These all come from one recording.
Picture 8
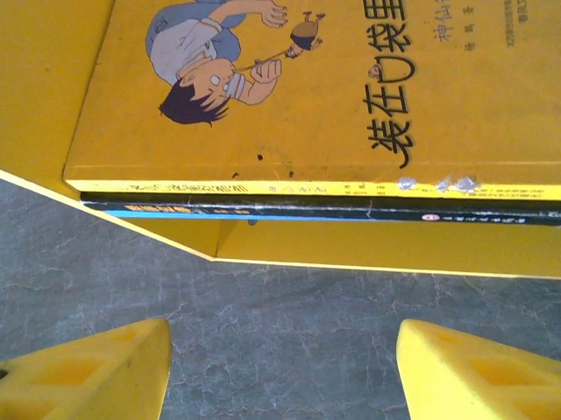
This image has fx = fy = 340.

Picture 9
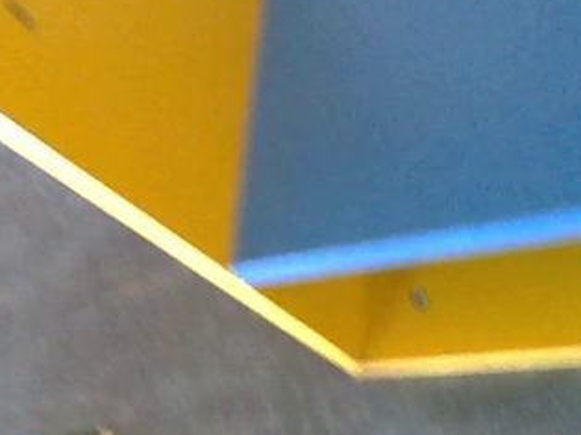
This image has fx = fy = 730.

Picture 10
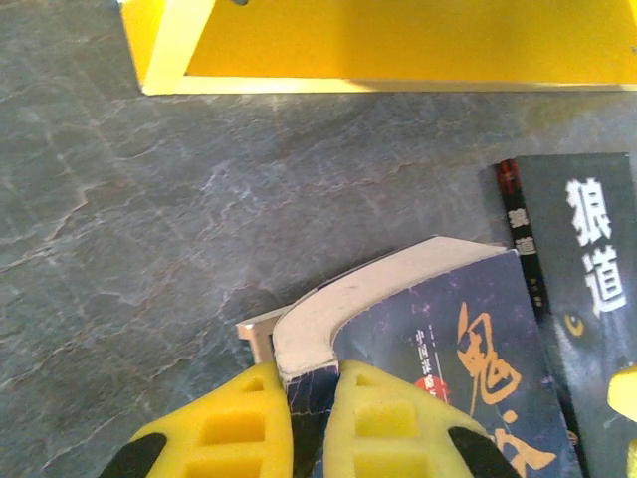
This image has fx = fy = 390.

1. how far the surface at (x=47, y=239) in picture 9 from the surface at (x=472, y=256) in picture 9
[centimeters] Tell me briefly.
~37.9 centimetres
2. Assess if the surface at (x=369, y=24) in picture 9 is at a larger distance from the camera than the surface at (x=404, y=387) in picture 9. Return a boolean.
false
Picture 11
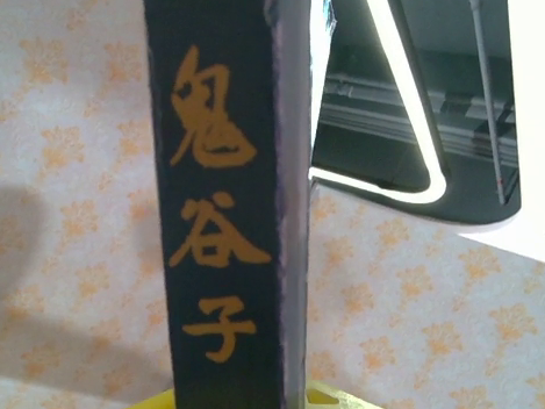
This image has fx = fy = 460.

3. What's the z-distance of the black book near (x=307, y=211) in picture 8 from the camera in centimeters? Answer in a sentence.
It's roughly 13.7 centimetres from the lens.
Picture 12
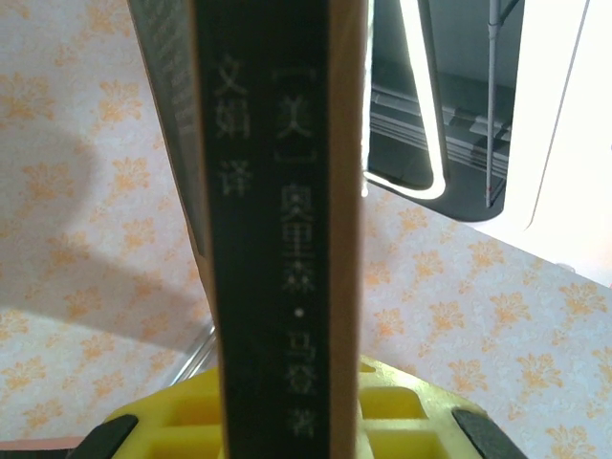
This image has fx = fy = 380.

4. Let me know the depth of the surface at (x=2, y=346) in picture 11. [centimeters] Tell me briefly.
About 53.2 centimetres.
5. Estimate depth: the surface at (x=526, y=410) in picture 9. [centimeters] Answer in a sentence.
Its depth is about 36.1 centimetres.
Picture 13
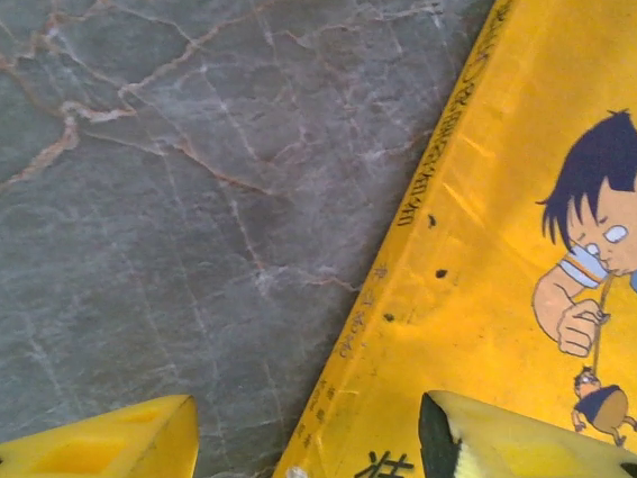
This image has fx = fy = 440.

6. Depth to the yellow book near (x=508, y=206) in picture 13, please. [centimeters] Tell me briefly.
10.4 centimetres or so.
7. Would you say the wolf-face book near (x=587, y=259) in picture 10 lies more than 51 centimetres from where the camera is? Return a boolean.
false
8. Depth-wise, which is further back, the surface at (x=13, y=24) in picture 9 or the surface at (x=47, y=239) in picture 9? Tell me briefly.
The surface at (x=47, y=239) in picture 9, by depth.
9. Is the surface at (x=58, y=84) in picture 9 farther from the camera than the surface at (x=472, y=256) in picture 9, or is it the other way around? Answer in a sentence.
The surface at (x=472, y=256) in picture 9, it's more distant.
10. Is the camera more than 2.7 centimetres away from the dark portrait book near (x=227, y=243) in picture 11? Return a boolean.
true
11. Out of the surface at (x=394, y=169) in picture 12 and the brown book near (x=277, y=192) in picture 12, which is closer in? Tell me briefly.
the brown book near (x=277, y=192) in picture 12
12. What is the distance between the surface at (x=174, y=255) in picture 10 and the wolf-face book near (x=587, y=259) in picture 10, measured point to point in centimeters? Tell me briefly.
About 26.2 centimetres apart.
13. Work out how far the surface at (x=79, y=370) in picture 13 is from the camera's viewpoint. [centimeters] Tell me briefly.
Depth: 9.3 centimetres.
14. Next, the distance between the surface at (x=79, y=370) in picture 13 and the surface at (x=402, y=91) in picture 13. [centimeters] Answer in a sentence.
I get 9.8 centimetres.
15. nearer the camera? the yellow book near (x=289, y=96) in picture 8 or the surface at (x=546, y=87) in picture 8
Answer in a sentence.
That would be the surface at (x=546, y=87) in picture 8.
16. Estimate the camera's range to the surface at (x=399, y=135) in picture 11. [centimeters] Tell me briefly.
Around 335.2 centimetres.
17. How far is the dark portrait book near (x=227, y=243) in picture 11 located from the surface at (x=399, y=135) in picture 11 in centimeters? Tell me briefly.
Somewhere around 346.4 centimetres.
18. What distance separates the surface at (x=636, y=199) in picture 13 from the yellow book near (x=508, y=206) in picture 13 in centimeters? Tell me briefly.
Around 3.6 centimetres, point to point.
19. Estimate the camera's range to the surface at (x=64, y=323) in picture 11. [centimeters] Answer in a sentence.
I'd estimate 59.0 centimetres.
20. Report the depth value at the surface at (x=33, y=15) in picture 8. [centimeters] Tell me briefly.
Around 15.3 centimetres.
